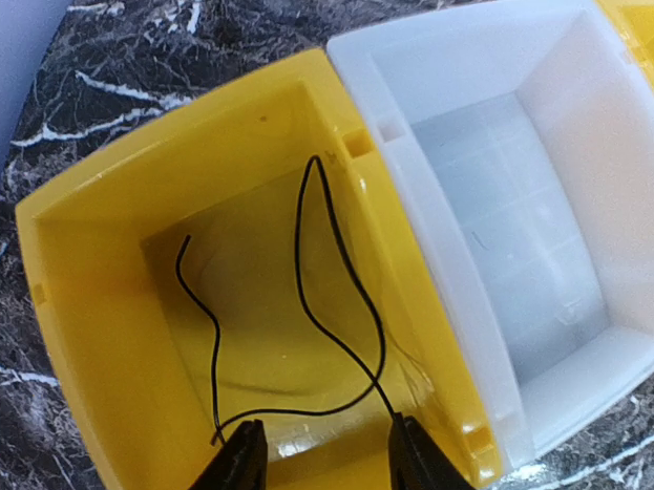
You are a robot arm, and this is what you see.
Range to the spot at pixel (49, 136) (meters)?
0.183 m.

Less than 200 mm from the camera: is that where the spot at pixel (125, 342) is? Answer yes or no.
Yes.

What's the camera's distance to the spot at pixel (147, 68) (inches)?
7.2 in.

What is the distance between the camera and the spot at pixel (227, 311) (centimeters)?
16.6 cm.

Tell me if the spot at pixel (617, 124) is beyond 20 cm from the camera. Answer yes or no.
No.

